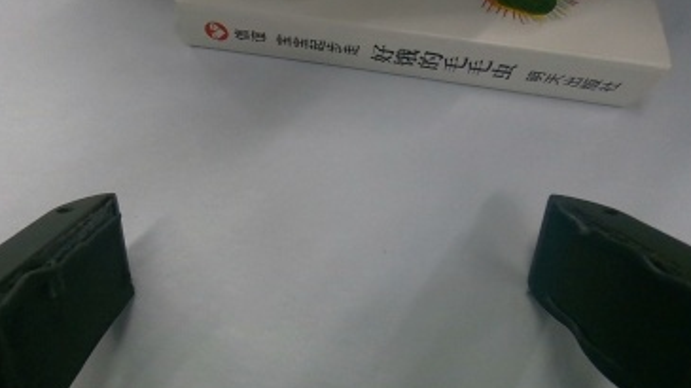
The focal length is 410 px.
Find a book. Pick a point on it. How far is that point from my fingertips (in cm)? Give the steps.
Where the fingertips would meet: at (339, 223), depth ~ 11.2 cm
Book: at (430, 46), depth ~ 11.4 cm
Ahead = object depth - fingertip depth = 11.4 - 11.2 = 0.2 cm
Right of the fingertips ~ 2.6 cm
Down from the fingertips ~ -4.9 cm
Total distance = sqrt(ahead**2 + right**2 + down**2) = sqrt(0.2**2 + 2.6**2 + (-4.9)**2) = 5.6 cm
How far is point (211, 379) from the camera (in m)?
0.088
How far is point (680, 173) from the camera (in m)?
0.111
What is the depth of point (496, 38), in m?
0.111
